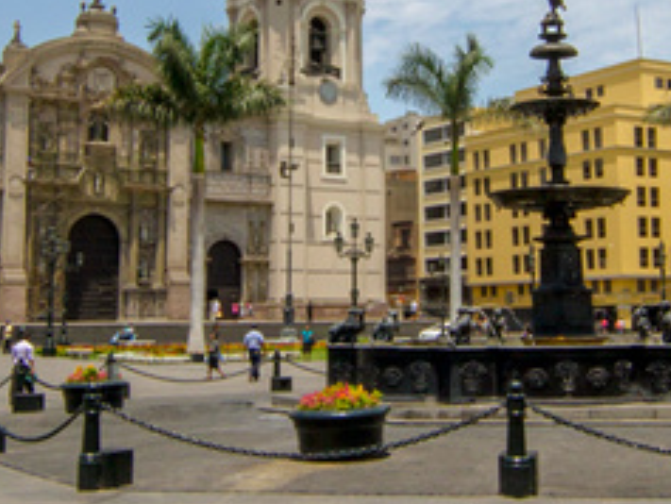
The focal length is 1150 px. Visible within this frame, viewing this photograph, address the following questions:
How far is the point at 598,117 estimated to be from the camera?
7677 centimetres

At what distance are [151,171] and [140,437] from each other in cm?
4321

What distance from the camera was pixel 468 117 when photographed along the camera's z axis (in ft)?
150

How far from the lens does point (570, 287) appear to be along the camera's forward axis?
67.5 feet

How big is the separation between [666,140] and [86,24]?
4103cm

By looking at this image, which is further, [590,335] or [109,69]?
[109,69]

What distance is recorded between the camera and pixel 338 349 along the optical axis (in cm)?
1939

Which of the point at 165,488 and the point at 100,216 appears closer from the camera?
the point at 165,488

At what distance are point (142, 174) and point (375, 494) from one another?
48.8m

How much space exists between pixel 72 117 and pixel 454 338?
39.2 m

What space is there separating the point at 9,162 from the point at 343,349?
40496mm

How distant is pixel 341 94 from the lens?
64.8 m

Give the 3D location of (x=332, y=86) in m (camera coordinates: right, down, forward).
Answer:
(-0.14, -9.40, 64.43)

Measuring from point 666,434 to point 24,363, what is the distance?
12.7m

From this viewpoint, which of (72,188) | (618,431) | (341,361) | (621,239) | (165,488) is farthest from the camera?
(621,239)

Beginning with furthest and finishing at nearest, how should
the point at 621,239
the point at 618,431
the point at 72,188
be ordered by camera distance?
the point at 621,239
the point at 72,188
the point at 618,431

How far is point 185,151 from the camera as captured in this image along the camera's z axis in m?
61.1

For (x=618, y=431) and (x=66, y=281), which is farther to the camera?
(x=66, y=281)

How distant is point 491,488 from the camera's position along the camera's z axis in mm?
12379

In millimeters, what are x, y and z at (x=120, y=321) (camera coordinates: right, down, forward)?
(-10559, 3313, 57702)

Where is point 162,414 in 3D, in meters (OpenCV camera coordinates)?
(-3.07, 2.86, 21.06)

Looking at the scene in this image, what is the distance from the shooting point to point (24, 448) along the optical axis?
1710 cm

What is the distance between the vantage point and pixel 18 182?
56.0m
